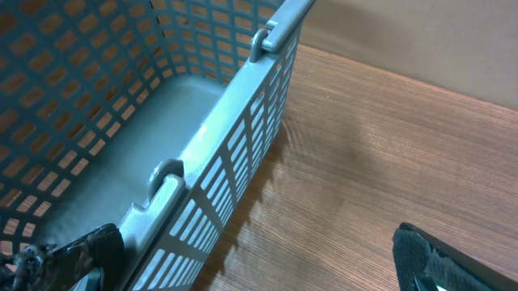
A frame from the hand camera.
gripper cam: up or down to line up with the grey plastic lattice basket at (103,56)? Use a full sentence. The gripper, to aim squarely at the grey plastic lattice basket, must move in the image up.
Estimate the distance between the camera and the grey plastic lattice basket. Use a full sentence. The grey plastic lattice basket is at a depth of 35.1 cm.
Figure out whether the grey plastic lattice basket lies left or right of the hand. Use a full sentence. Measured against the claw, the grey plastic lattice basket lies left.
